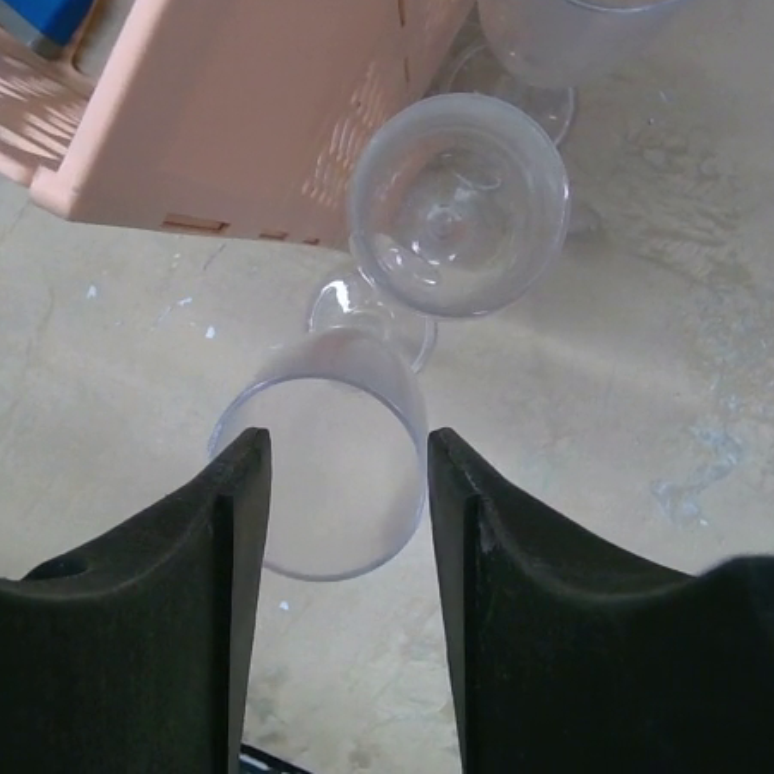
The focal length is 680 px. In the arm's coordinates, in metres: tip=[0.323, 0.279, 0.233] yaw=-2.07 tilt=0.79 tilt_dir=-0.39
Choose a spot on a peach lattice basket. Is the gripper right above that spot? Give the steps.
Peach lattice basket: at (227, 117)
Where the gripper would land: (356, 428)
Gap right in the picture ≈ -0.020 m
Gap up in the picture ≈ 0.064 m
Picture right, in the arm's axes = (cos(yaw), sin(yaw)) = (cos(-2.07), sin(-2.07)) = (-0.479, -0.878)
Picture up, in the arm's axes = (-sin(yaw), cos(yaw)) = (0.878, -0.479)
Move = gap right × picture right + gap up × picture up = -0.020 × (-0.479, -0.878) + 0.064 × (0.878, -0.479) = (0.066, -0.013) m
Target = tip + move = (0.323, 0.279) + (0.066, -0.013) = (0.389, 0.266) m
Length of the move = √(0.066² + (-0.013)²) = 0.067 m
Lined up (within 0.02 m)? 0.067 ≥ 0.02, so no
